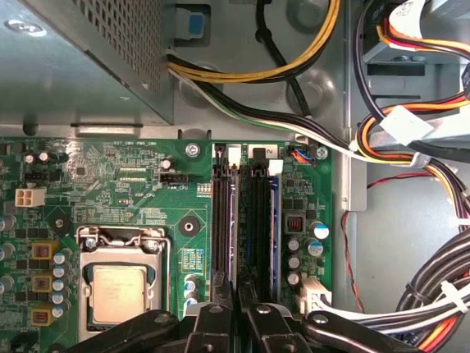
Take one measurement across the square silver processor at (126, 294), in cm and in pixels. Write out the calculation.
Physical size ≈ 3.0 cm
Opposite edges: (92, 294), (145, 295)
Size in the image = sqrt((145 - 92)^2 + (295 - 294)^2) = 53 px
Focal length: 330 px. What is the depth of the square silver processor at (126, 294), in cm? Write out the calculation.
Distance = focal length * physical size / size in the image = 330 * 3.0 / 53 = 18.7 cm
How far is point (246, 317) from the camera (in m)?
0.11
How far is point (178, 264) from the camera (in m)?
0.18
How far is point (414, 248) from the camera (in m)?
0.20
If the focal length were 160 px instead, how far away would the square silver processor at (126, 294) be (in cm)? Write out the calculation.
Distance = focal length * physical size / size in the image = 160 * 3.0 / 53 = 9.1 cm
